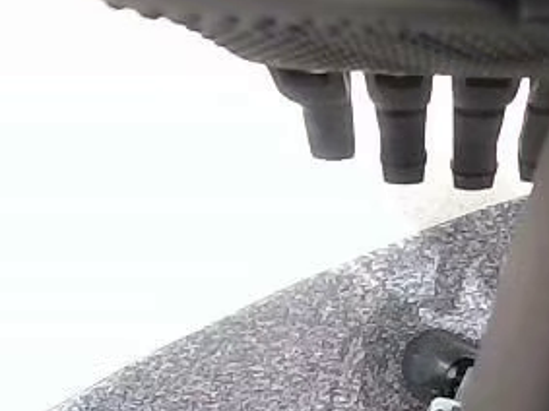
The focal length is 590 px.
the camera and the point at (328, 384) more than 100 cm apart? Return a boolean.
false
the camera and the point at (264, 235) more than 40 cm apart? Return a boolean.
true
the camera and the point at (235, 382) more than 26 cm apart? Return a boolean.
true
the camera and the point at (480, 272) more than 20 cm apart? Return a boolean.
true
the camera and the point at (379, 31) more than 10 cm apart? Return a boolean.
false
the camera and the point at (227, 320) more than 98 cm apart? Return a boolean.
false
